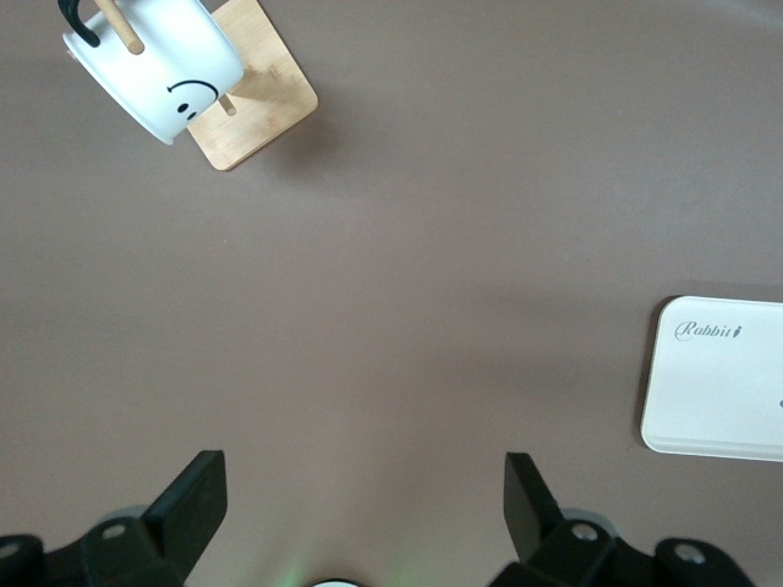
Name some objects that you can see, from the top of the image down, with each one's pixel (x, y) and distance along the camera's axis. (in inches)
white mug: [186, 62], 13.0 in
wooden mug rack: [273, 94], 23.4 in
white rectangular box: [716, 379], 25.3 in

